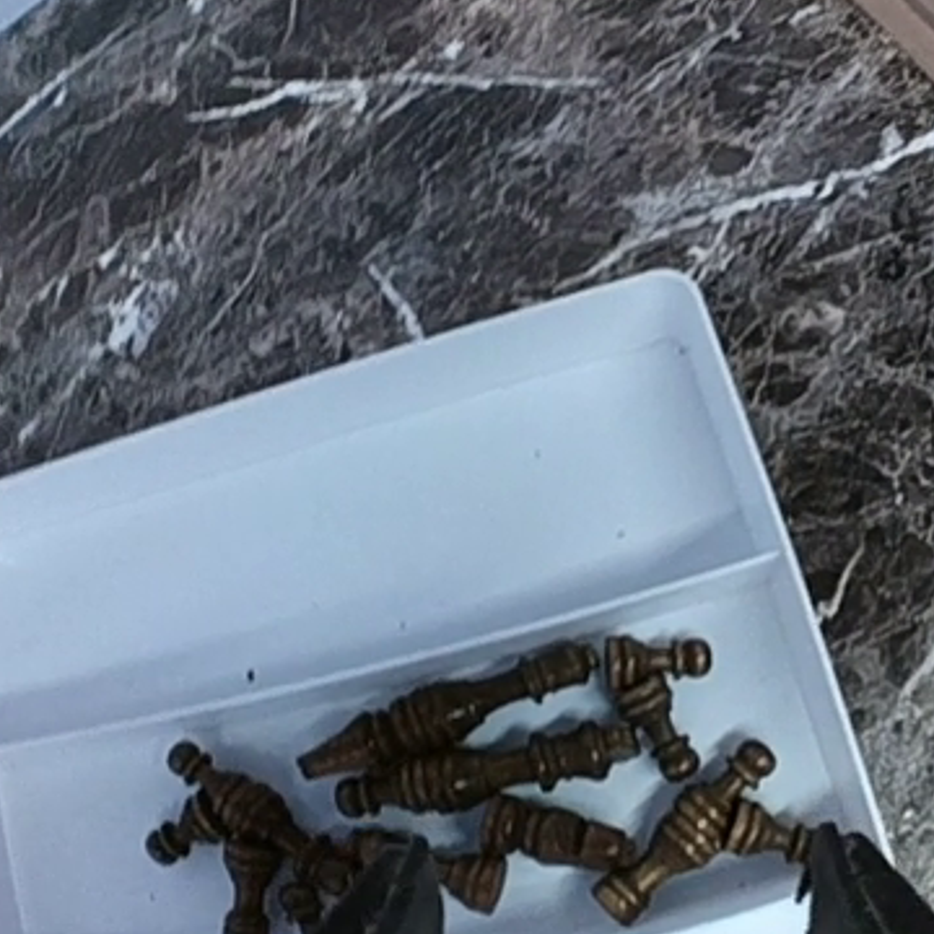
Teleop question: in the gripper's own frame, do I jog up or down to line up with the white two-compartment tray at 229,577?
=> down
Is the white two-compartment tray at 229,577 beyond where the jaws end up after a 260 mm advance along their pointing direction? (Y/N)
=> N
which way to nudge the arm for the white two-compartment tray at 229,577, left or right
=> left
